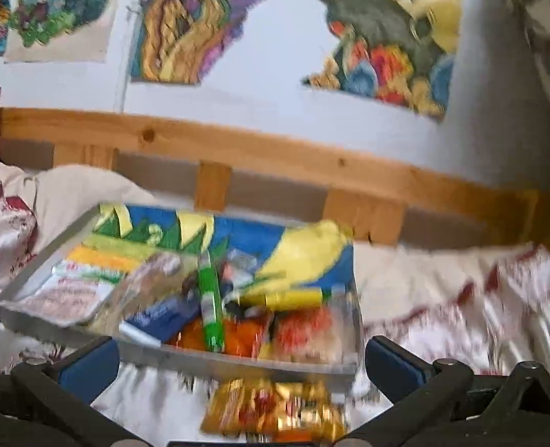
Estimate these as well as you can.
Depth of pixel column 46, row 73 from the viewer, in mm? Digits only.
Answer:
581
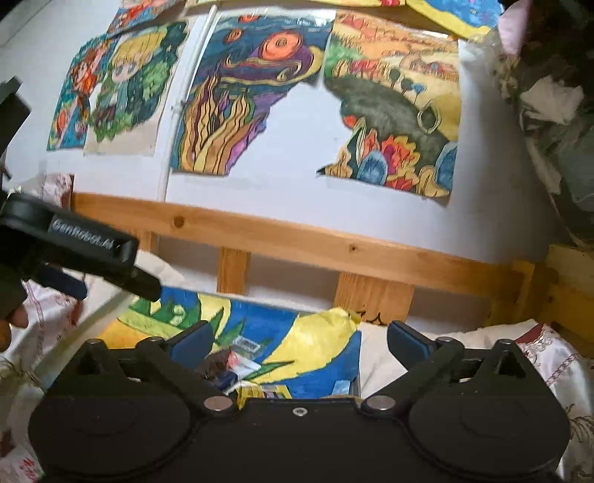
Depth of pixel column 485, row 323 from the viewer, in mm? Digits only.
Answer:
392
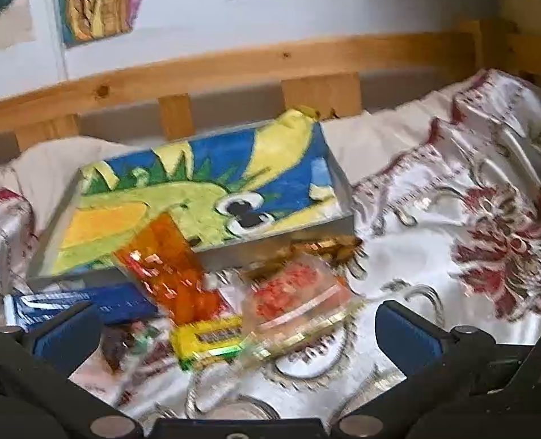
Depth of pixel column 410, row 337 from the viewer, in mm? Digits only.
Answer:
105
